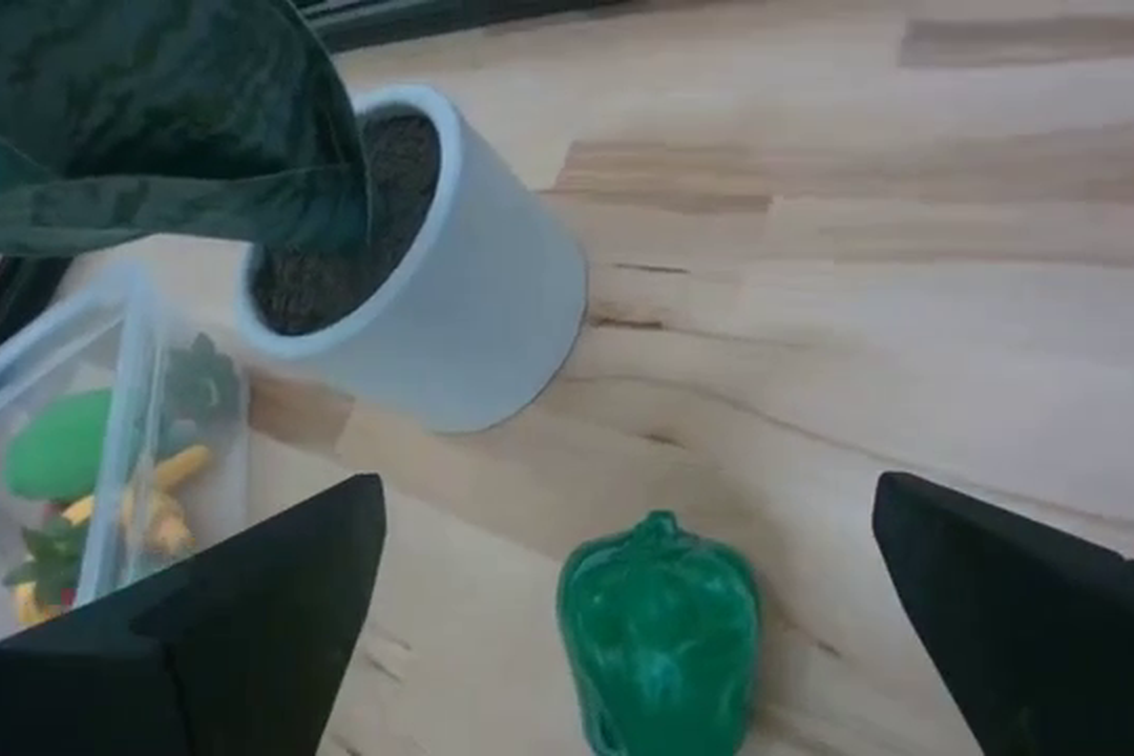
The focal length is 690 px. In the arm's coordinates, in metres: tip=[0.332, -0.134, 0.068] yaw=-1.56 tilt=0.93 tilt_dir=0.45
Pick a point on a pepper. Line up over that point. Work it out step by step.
Pepper: at (660, 626)
Where the gripper would land: (742, 563)
Offset right in the image ≈ -0.015 m
Offset up in the image ≈ -0.014 m
Image right, in the arm's axes = (cos(yaw), sin(yaw)) = (cos(-1.56), sin(-1.56)) = (0.011, -1.000)
Image up, in the arm's axes = (-sin(yaw), cos(yaw)) = (1.000, 0.011)
Move = offset right × image right + offset up × image up = -0.015 × (0.011, -1.000) + (-0.014) × (1.000, 0.011) = (-0.014, 0.015) m
Target = tip + move = (0.332, -0.134) + (-0.014, 0.015) = (0.318, -0.119) m
Length of the move = √((-0.014)² + 0.015²) = 0.021 m
Lined up to begin with (within 0.02 m)? 0.021 ≥ 0.02, so no
